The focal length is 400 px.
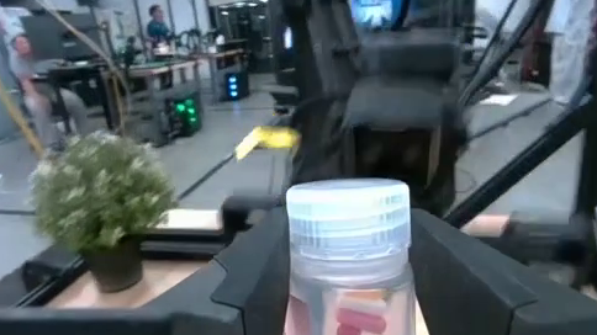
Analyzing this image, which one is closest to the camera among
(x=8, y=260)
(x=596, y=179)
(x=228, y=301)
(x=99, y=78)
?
(x=228, y=301)

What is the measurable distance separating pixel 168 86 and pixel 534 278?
16.859 ft

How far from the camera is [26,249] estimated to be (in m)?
2.496

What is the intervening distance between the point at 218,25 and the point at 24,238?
358.8cm

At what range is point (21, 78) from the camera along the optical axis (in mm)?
3940

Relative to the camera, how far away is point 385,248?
94 millimetres

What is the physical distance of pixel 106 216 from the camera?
19.78 inches

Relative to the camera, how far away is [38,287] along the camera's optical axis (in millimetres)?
580

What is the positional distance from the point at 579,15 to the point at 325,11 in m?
5.314

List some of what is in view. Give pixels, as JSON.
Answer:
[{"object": "clear bottle", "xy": [348, 277]}]

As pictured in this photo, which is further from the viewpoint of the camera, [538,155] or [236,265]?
[538,155]

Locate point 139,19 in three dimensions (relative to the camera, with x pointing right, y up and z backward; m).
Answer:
(-1.952, 1.836, -4.980)

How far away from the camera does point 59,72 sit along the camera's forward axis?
4.091m

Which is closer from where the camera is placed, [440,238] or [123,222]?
[440,238]

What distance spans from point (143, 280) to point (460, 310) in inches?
23.87

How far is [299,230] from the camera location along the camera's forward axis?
9.9cm

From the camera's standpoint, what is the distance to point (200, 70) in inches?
207.70

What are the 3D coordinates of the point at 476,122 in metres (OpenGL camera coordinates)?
(0.472, 0.119, -1.036)
